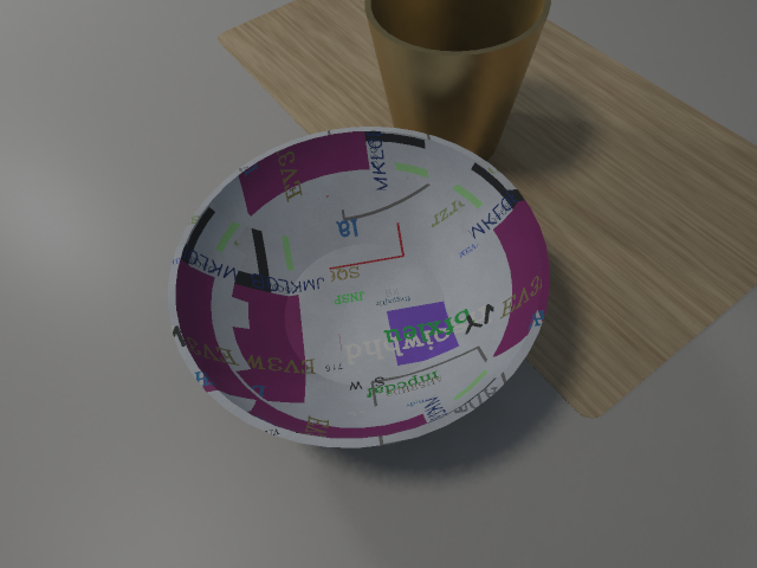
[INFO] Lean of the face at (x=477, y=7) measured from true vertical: 9°
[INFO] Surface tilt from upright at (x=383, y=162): 35°
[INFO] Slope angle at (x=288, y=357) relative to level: 40°
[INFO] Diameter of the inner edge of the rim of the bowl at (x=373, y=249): 15 cm
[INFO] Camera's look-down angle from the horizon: 58°
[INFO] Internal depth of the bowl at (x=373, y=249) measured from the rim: 5 cm
